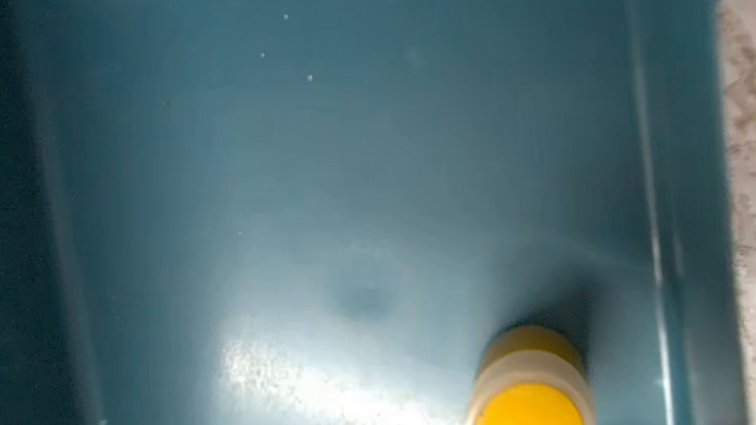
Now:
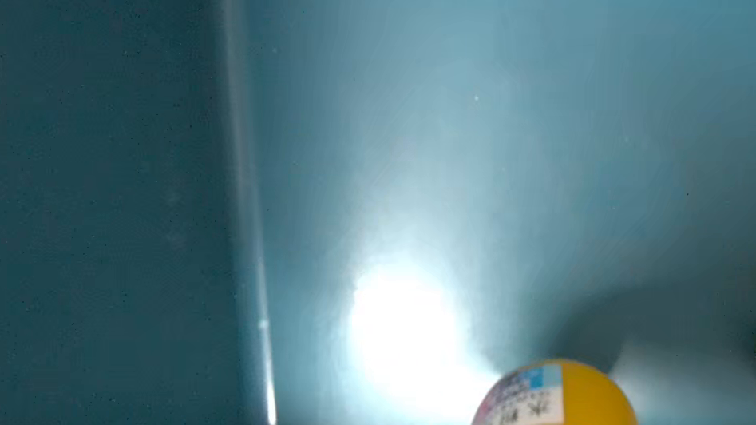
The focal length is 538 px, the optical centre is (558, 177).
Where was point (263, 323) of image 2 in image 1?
[102, 422]
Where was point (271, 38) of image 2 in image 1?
[90, 212]
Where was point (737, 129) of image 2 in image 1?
[437, 228]
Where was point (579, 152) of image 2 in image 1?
[326, 261]
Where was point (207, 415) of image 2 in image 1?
out of view
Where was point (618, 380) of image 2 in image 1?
out of view
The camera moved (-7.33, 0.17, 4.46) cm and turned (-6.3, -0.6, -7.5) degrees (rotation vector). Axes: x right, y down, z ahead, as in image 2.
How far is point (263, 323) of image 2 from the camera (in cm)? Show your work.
Same point in image 1: (102, 422)
Lens distortion: small, but non-square pixels can throw off triangulation
Depth by eye ~ 12.1 cm
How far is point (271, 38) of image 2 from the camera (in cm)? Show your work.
Same point in image 1: (90, 212)
Lens distortion: small, but non-square pixels can throw off triangulation
Depth by eye ~ 11.2 cm
